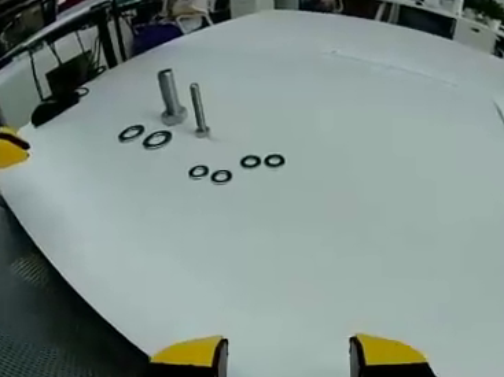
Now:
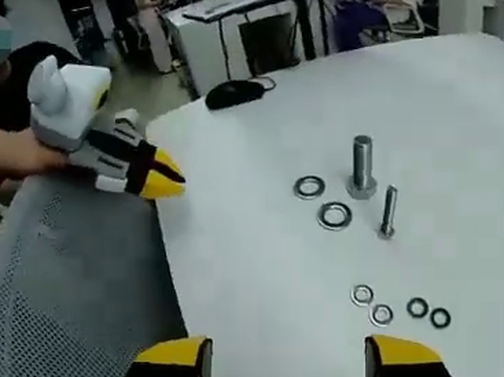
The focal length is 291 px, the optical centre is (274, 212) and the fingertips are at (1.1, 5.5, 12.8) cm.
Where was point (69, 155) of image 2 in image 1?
out of view
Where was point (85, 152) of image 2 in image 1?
out of view
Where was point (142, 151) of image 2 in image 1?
out of view
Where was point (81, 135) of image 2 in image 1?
out of view
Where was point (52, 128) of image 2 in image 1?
out of view
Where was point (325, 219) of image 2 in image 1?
[149, 144]
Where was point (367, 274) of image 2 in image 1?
[197, 160]
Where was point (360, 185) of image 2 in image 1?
[173, 113]
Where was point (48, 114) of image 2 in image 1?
out of view
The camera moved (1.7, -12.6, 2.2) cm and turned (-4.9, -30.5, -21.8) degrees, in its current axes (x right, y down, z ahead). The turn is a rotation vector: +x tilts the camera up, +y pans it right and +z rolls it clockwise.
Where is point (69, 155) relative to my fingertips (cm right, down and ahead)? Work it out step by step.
Same point in image 1: out of view, so can't triangulate
Depth by eye ~ 21.7 cm
Right of the camera ~ -19.0 cm
Down from the camera ~ -5.3 cm
From the fingertips = (right, down, depth) - fingertips = (-19.0, -5.3, 21.7) - (1.1, 5.5, 12.8) = (-20.1, -10.8, 8.9) cm
Between the fingers? no
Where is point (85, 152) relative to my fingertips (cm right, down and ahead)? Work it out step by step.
Same point in image 1: out of view, so can't triangulate
Depth by eye ~ 22.5 cm
Right of the camera ~ -17.5 cm
Down from the camera ~ -5.5 cm
From the fingertips = (right, down, depth) - fingertips = (-17.5, -5.5, 22.5) - (1.1, 5.5, 12.8) = (-18.6, -11.0, 9.7) cm
Between the fingers? no
